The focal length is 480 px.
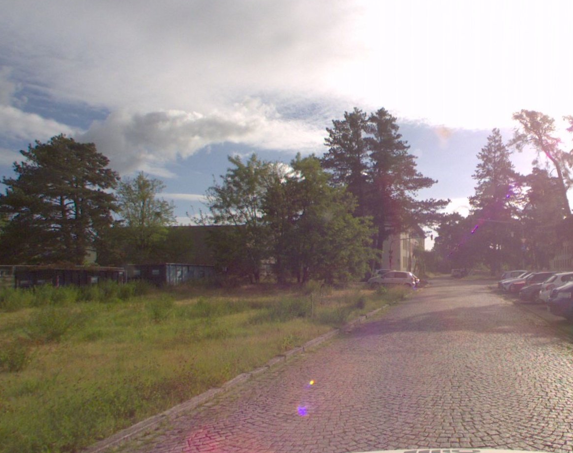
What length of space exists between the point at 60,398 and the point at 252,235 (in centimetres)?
2911

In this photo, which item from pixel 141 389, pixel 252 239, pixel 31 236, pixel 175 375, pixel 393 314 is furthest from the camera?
pixel 31 236

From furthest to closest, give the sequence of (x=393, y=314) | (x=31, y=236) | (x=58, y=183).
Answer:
(x=58, y=183), (x=31, y=236), (x=393, y=314)

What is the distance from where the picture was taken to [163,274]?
108 ft

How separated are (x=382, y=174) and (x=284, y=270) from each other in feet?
88.0

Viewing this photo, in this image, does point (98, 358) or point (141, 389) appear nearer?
point (141, 389)

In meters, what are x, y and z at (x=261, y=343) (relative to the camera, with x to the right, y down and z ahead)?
(-0.41, 2.31, 10.05)

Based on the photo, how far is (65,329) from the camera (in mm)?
12405

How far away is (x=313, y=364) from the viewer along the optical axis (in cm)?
821

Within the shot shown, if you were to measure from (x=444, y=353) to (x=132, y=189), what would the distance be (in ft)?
214

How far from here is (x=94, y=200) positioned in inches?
2892

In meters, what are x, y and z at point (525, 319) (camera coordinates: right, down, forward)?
(7.40, 2.86, 13.54)

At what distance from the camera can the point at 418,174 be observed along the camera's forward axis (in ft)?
196

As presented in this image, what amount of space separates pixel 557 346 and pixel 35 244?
2502 inches

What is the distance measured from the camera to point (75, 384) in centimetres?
704

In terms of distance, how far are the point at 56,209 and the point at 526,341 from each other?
69812 mm

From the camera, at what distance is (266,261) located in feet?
125

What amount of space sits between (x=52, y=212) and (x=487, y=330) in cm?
6415

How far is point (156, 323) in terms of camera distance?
14.6 meters

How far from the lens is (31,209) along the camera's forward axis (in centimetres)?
6584

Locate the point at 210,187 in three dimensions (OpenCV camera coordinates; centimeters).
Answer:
(-504, -281, 3997)

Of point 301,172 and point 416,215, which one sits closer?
point 301,172

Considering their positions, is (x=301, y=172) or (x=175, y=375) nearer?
(x=175, y=375)
